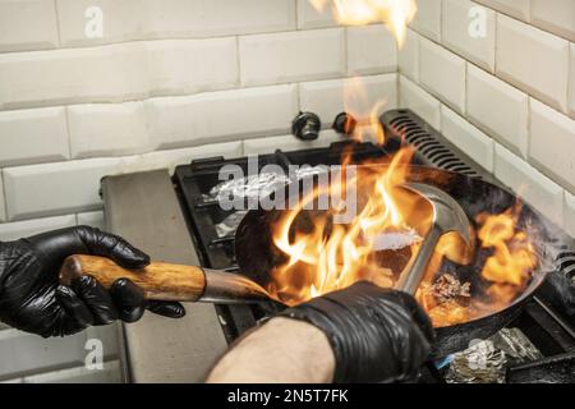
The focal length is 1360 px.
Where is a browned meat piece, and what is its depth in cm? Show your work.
Location: (449, 289)
Endpoints: (431, 288), (469, 288)
Size in the image = 469 - 431 = 38 px
Real size ~ 4.4 cm
Depth = focal length * real size / size in the image = 1360 * 4.4 / 38 = 157.5 cm
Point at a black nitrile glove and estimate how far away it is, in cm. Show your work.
Location: (369, 331)
Endpoints: (291, 307), (428, 352)
Size in the image = sqrt((428 - 291)**2 + (352 - 307)**2) = 144 px
Real size ~ 13.3 cm
Depth = focal length * real size / size in the image = 1360 * 13.3 / 144 = 125.6 cm
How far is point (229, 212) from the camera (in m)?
1.78
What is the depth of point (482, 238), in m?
1.58
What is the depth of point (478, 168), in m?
1.77
